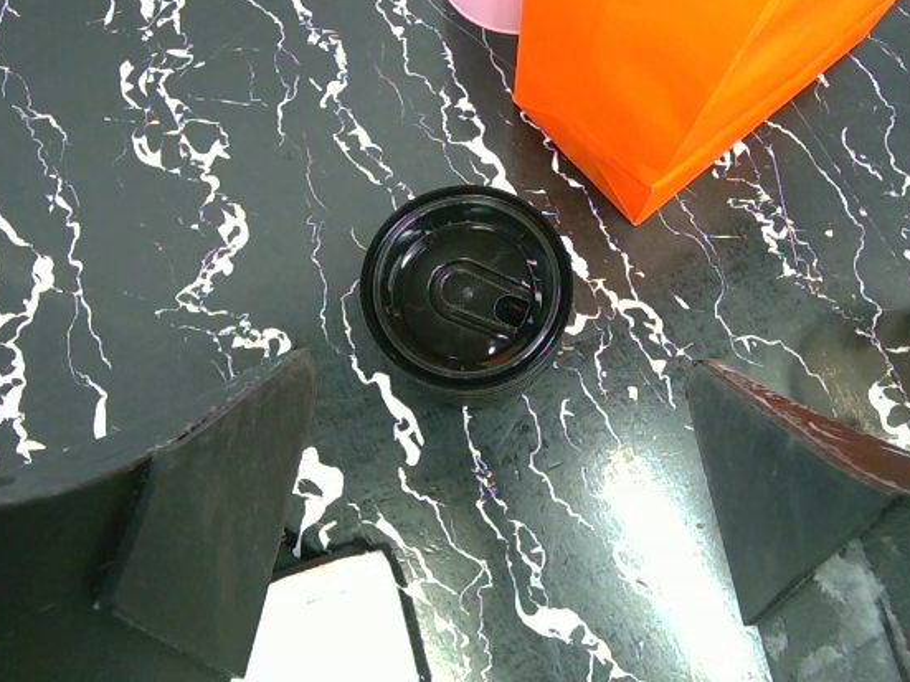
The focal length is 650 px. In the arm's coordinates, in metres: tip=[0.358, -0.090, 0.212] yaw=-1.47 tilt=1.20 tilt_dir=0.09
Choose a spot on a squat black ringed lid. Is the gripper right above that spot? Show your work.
Squat black ringed lid: pixel (468, 269)
Going straight down, the gripper lands at: (495, 452)
Gap right in the picture ≈ -0.014 m
Gap up in the picture ≈ 0.073 m
Picture right, in the arm's axes = (cos(yaw), sin(yaw)) = (cos(-1.47), sin(-1.47)) = (0.101, -0.995)
Picture up, in the arm's axes = (-sin(yaw), cos(yaw)) = (0.995, 0.101)
Move = gap right × picture right + gap up × picture up = -0.014 × (0.101, -0.995) + 0.073 × (0.995, 0.101) = (0.071, 0.021) m
Goal = tip + move = (0.358, -0.090) + (0.071, 0.021) = (0.429, -0.069) m
Distance to move = √(0.071² + 0.021²) = 0.074 m
Lined up (within 0.02 m)? 0.074 ≥ 0.02, so no
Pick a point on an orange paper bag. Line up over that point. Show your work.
Orange paper bag: pixel (687, 9)
Going straight down, the gripper lands at: (495, 452)
Gap right in the picture ≈ 0.063 m
Gap up in the picture ≈ 0.138 m
Picture right, in the arm's axes = (cos(yaw), sin(yaw)) = (cos(-1.47), sin(-1.47)) = (0.101, -0.995)
Picture up, in the arm's axes = (-sin(yaw), cos(yaw)) = (0.995, 0.101)
Move = gap right × picture right + gap up × picture up = 0.063 × (0.101, -0.995) + 0.138 × (0.995, 0.101) = (0.144, -0.049) m
Goal = tip + move = (0.358, -0.090) + (0.144, -0.049) = (0.502, -0.139) m
Distance to move = √(0.144² + (-0.049)²) = 0.152 m
Lined up before moving (within 0.02 m)? 0.152 ≥ 0.02, so no
